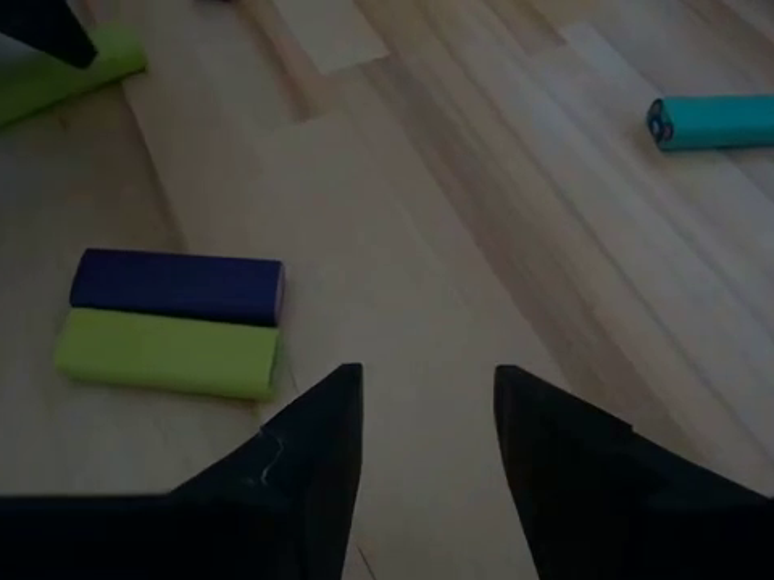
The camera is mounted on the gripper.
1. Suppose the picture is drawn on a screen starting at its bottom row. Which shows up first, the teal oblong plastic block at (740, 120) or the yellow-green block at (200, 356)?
the yellow-green block
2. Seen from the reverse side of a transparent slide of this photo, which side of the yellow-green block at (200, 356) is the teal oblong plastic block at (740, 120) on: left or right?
left
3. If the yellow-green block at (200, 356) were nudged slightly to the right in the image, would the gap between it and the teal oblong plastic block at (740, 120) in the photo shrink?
yes
